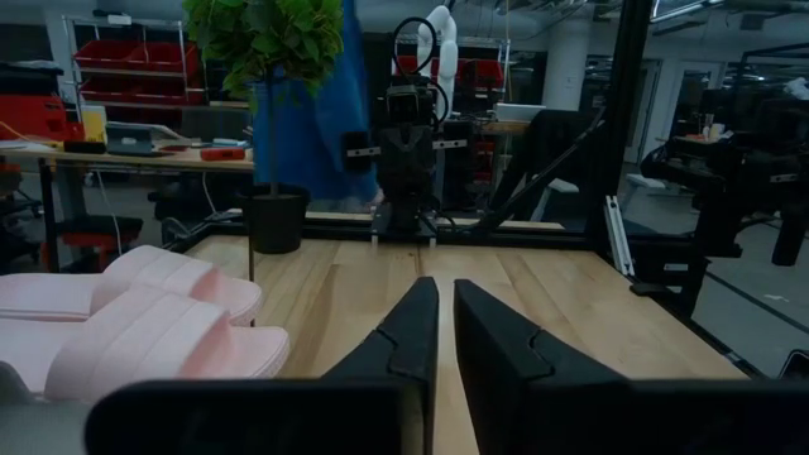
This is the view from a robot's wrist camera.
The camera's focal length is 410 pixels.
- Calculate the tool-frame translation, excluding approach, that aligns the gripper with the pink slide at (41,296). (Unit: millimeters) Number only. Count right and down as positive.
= [-331, 118]
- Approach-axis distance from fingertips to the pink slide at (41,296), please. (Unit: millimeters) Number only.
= 215
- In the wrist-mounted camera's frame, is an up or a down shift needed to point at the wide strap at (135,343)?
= down
